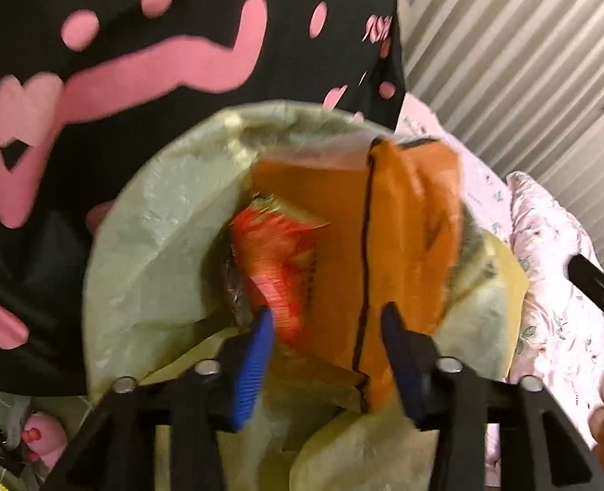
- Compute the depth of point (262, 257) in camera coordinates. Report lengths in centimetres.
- About 13.4 centimeters from the camera.
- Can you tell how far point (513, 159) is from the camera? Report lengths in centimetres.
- It's 150.0 centimeters away.
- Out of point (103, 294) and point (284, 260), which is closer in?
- Looks like point (103, 294).
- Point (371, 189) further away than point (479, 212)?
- no
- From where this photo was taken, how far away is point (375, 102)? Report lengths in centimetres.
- Estimated at 74.7 centimeters.
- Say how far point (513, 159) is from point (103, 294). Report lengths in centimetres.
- Somewhere around 214.0 centimeters.
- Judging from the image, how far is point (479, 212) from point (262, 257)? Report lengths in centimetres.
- About 115.4 centimeters, straight-line.
